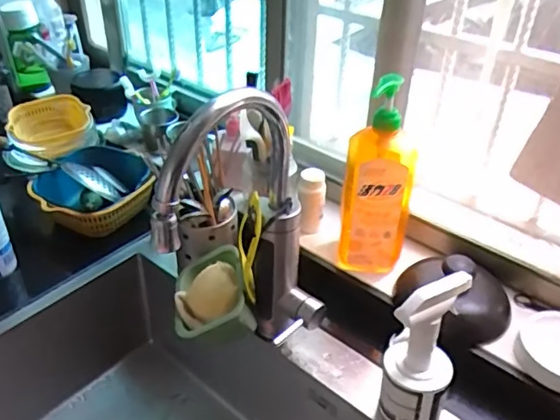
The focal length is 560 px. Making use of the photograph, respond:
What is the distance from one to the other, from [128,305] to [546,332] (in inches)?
24.69

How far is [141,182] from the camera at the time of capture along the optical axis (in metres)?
0.916

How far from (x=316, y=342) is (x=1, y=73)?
899 millimetres

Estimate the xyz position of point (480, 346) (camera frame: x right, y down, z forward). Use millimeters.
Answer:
(251, 171, 714)

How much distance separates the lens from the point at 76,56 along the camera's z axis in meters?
1.171

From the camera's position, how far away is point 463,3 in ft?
2.849

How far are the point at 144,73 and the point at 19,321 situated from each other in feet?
1.870

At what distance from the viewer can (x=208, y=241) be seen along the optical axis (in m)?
0.793

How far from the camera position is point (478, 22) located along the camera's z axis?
0.858 meters

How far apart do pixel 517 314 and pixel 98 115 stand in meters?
0.879

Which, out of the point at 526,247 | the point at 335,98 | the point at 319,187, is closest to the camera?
the point at 319,187

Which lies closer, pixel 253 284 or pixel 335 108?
pixel 253 284

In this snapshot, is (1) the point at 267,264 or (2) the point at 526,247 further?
(2) the point at 526,247

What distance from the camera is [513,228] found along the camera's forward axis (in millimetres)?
992

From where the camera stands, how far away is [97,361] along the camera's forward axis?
95.4 cm

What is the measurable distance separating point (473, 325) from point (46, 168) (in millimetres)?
738

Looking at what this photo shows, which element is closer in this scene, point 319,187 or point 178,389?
point 319,187

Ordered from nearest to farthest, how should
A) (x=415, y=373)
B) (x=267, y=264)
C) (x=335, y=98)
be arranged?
(x=415, y=373) → (x=267, y=264) → (x=335, y=98)

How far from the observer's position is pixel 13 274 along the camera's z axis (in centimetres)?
85.0

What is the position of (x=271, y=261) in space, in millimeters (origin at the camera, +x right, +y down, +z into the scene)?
(-11, 65, 705)

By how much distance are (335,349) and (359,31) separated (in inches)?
22.94

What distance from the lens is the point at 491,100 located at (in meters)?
0.921

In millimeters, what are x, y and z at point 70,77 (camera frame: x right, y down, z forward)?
(-463, -292, 1199)
